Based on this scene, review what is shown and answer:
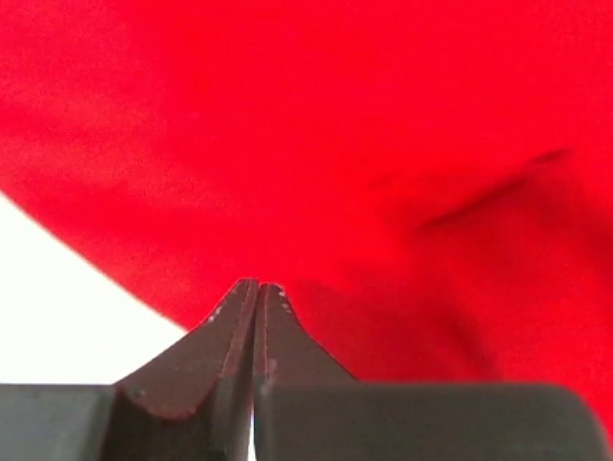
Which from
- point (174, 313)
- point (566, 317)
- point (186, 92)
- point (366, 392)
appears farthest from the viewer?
point (174, 313)

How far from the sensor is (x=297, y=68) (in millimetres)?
158

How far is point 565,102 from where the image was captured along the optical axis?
13.5 centimetres

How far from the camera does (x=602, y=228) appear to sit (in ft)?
0.460

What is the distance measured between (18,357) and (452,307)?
0.675 feet

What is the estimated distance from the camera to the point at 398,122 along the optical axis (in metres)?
0.150

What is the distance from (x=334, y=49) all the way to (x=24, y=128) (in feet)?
0.406

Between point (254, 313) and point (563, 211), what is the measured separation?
8.5cm

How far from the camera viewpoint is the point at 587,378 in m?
0.152

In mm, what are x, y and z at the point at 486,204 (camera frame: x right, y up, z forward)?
(48, 7, 148)

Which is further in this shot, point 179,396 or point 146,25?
point 146,25

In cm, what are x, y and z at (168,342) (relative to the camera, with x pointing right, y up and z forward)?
(-5.5, -4.4, 21.2)

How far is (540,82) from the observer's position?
13.6 centimetres

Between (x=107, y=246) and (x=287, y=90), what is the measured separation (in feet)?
0.310

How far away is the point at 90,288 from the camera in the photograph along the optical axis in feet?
0.718

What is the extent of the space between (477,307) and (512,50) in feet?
0.229

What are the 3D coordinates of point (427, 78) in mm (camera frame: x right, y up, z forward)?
(32, 40, 145)

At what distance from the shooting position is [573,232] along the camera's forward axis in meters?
0.144

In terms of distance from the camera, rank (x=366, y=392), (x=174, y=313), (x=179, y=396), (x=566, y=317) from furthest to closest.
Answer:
(x=174, y=313), (x=566, y=317), (x=179, y=396), (x=366, y=392)

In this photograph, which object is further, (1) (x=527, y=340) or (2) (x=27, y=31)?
(2) (x=27, y=31)

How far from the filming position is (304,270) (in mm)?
175

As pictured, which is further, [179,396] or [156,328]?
[156,328]

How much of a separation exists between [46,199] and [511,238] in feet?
0.550
